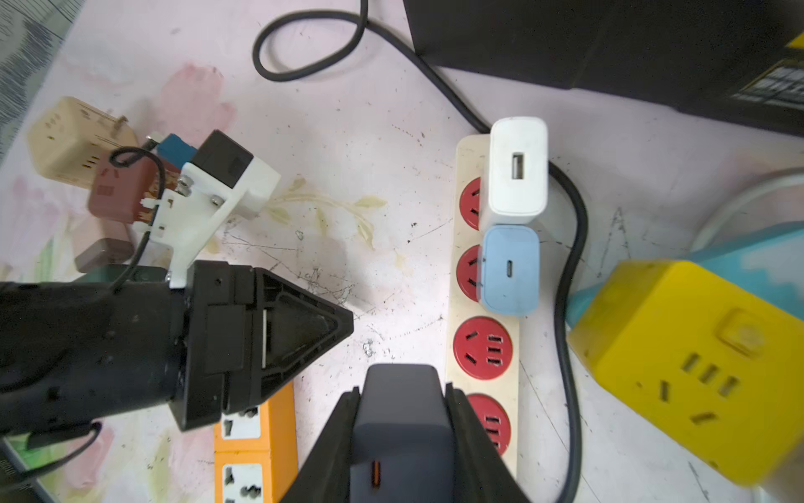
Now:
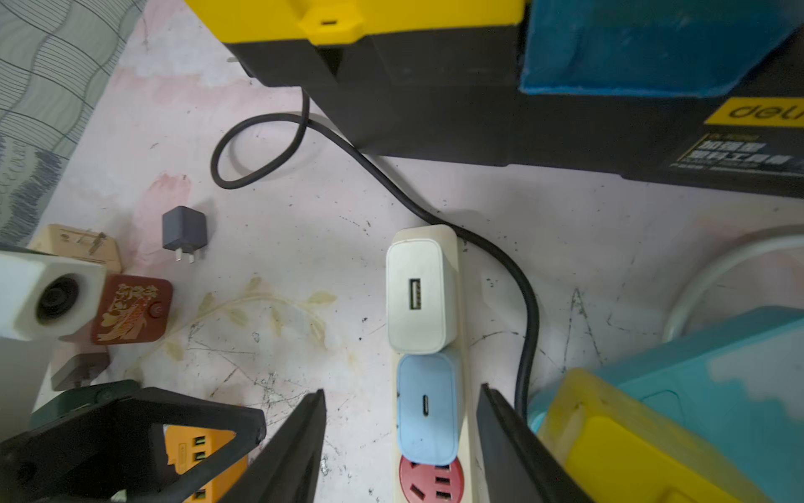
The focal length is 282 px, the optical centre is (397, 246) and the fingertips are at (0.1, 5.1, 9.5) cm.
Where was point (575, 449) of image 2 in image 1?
[652, 290]
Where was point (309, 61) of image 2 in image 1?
out of view
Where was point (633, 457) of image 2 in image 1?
[703, 292]
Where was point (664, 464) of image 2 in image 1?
[733, 292]
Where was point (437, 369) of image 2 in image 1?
[522, 239]
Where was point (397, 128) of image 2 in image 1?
[477, 31]
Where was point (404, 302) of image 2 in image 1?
[507, 172]
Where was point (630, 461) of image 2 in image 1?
[700, 295]
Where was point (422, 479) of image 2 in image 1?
[476, 349]
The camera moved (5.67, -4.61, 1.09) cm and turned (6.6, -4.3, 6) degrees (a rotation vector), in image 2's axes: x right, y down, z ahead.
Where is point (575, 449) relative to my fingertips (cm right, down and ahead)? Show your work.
In image 1: (652, 290)
Lens distortion: small
With the camera's turn undone = (652, 290) rotated by (-6.6, 4.3, -6) degrees = (705, 298)
Parallax in y = 298 - 449 = -151 px
Pixels from centre = 298 - 246 = 52 px
Depth = (focal length * move down - pixels from centre * move ahead) / parallax = (282 * (-4.61) - 52 * 1.09) / (-151) = (-1300.02 - 56.68) / (-151) = -1356.7 / (-151) = 9.0 cm
Right of the camera ≈ 5.7 cm
Down from the camera ≈ 6.1 cm
From the fingertips = (right, down, depth) - fingertips = (5.7, 6.1, 9.0) - (0.1, 5.1, 9.5) = (5.6, 1.0, -0.5) cm
Would the fingertips close on that exact spot? no
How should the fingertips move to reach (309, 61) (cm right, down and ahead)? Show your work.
In image 1: out of view, so can't triangulate
Depth by eye ≈ 13.2 cm
Right of the camera ≈ -4.2 cm
Down from the camera ≈ -8.1 cm
From the fingertips = (right, down, depth) - fingertips = (-4.2, -8.1, 13.2) - (0.1, 5.1, 9.5) = (-4.3, -13.2, 3.7) cm
Would the fingertips close on that exact spot? no
